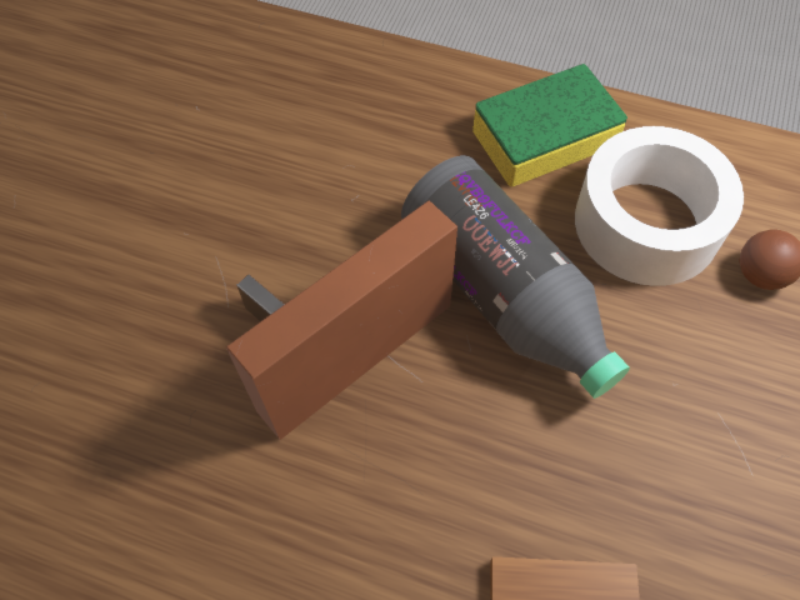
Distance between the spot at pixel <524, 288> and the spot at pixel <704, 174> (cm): 18.1
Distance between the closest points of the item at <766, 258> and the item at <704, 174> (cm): 1.3
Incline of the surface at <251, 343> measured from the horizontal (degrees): 0
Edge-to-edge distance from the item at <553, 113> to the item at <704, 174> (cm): 1.9
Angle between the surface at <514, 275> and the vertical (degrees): 65
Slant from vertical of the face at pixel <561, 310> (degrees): 58
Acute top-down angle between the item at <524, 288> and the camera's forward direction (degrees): 34
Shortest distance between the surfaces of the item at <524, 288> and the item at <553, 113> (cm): 2.9
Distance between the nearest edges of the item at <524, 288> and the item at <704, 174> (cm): 3.8
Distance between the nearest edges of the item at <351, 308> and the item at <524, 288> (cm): 0.4
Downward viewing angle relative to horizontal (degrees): 61
